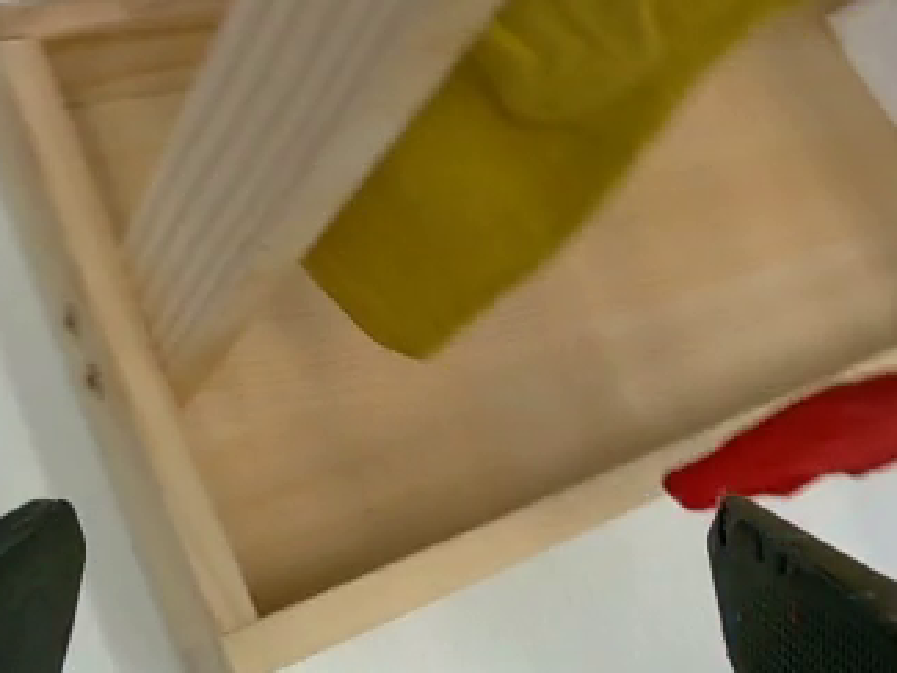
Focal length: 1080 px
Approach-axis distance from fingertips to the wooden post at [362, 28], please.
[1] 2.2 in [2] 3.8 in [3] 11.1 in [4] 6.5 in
[2] 3.8 in

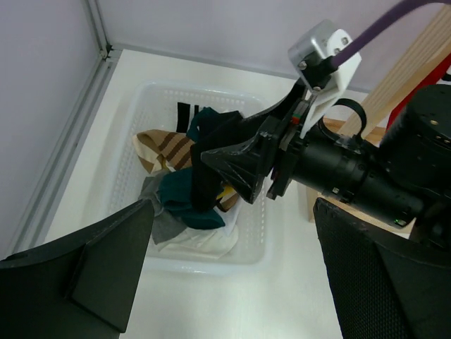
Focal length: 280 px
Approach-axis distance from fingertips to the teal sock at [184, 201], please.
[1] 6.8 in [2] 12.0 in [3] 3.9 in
[1] 6.8 in

